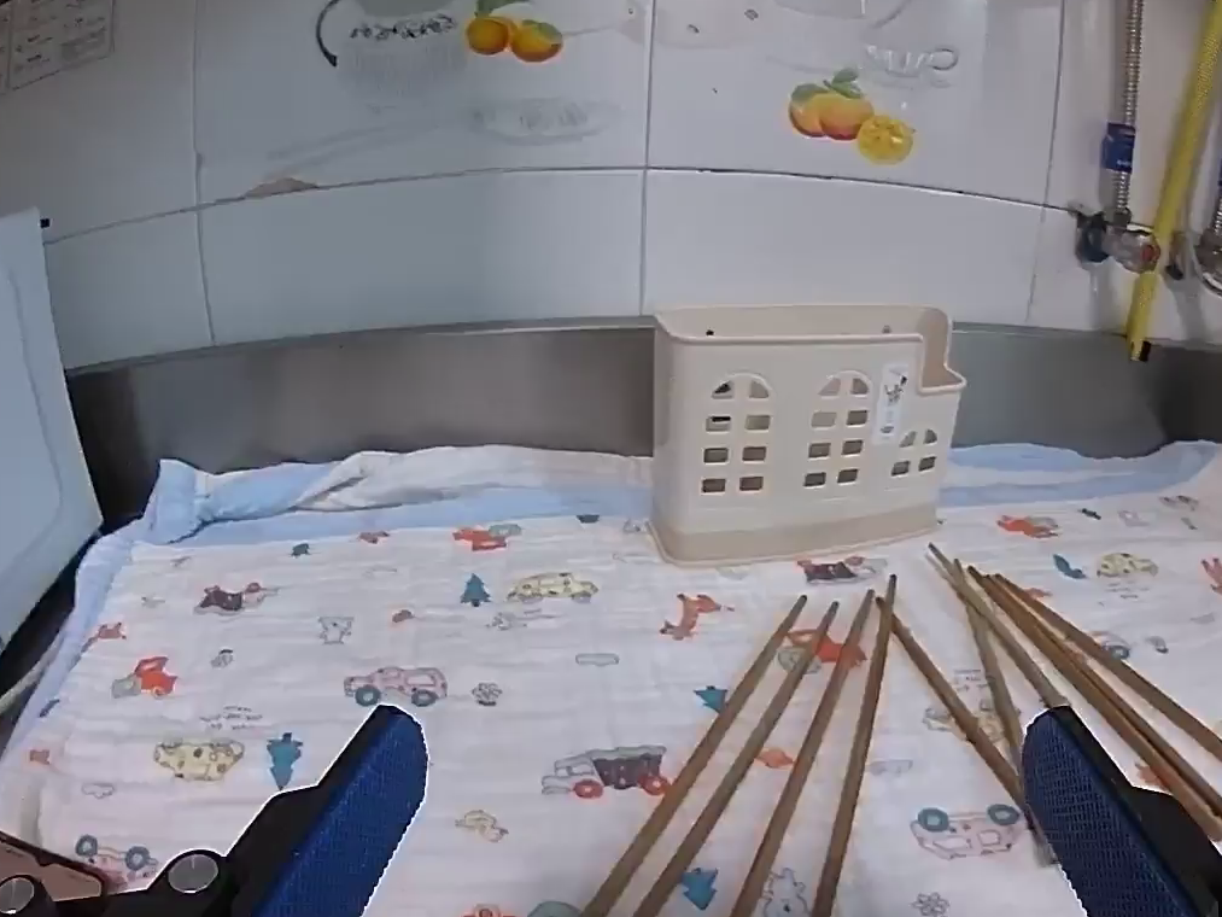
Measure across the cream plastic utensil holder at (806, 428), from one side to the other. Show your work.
Actual size ~ 15.3 cm
Opposite edges: (805, 307), (810, 552)
Size in the image = sqrt((810 - 805)**2 + (552 - 307)**2) = 245 px
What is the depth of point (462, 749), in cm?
30.3
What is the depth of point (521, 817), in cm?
27.4
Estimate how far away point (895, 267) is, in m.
0.55
